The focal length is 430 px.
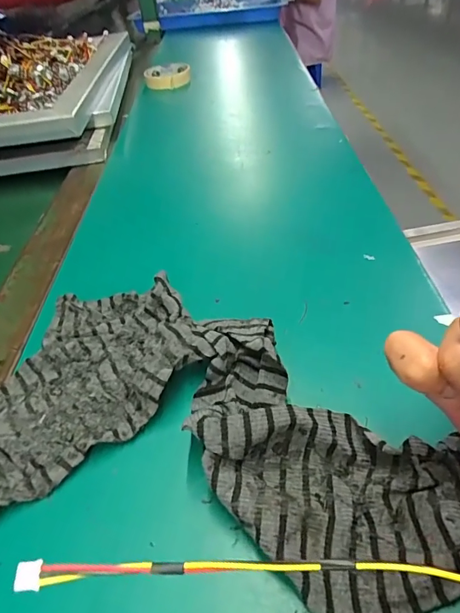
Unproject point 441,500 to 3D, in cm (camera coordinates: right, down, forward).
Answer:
(9.1, 8.3, 18.6)

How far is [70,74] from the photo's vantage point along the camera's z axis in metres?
0.65

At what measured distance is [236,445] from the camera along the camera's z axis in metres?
0.21

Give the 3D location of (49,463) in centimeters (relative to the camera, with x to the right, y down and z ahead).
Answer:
(-9.9, 8.6, 23.8)

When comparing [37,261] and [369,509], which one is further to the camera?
[37,261]

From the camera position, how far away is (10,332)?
33.0 centimetres

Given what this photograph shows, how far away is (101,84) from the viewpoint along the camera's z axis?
0.66 m

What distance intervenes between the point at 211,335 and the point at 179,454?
72 mm

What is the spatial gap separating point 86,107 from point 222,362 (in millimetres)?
491

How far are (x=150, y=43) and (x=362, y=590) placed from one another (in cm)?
128.2

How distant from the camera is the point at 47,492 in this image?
0.23 m

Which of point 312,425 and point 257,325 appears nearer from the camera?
point 312,425

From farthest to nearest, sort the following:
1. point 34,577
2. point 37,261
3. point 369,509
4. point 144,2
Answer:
1. point 144,2
2. point 37,261
3. point 369,509
4. point 34,577

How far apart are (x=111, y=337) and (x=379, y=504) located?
18.3 centimetres

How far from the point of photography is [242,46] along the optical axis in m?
1.12

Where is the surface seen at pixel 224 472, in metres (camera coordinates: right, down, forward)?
(-0.003, 0.079, 0.206)

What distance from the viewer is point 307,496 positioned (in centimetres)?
20.4

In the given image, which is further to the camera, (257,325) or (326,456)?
(257,325)

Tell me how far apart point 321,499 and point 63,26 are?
1959 millimetres

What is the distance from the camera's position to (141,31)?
1.16 meters

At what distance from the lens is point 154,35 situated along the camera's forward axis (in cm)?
115.5

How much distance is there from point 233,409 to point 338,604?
100 millimetres

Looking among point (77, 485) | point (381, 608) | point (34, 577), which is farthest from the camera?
point (77, 485)
